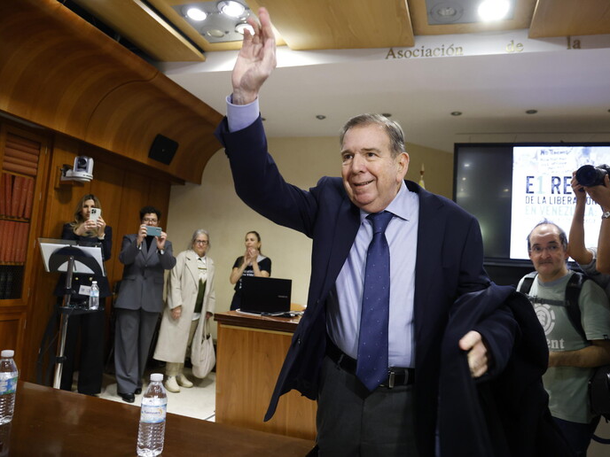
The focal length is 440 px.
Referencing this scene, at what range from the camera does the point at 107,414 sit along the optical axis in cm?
132

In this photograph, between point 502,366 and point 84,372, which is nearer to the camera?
point 502,366

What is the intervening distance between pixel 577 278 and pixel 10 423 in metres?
2.32

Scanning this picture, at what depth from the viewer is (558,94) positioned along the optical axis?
12.6ft

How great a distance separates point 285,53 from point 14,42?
2008 millimetres

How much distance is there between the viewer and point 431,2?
2.96m

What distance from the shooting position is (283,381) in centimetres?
116

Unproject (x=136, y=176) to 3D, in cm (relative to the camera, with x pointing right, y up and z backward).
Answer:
(-204, 63, -535)

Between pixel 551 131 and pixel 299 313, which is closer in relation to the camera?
pixel 299 313

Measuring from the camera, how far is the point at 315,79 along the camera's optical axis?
383 centimetres

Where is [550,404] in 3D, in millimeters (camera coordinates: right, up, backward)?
(1153, -828, -2037)

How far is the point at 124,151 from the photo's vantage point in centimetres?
464

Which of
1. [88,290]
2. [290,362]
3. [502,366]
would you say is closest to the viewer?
[502,366]

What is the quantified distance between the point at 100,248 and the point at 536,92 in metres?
3.84

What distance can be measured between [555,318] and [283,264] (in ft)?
12.8

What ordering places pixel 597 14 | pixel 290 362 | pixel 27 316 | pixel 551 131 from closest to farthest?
pixel 290 362 < pixel 597 14 < pixel 27 316 < pixel 551 131

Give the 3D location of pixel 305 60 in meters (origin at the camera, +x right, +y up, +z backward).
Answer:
(0.00, 1.37, -3.56)

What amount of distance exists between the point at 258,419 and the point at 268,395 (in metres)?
0.16

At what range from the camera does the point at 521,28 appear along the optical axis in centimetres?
317

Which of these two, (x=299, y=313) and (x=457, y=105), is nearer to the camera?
(x=299, y=313)

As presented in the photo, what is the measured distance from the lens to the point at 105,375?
182 inches

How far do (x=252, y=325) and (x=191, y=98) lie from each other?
276 centimetres

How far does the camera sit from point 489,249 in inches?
172
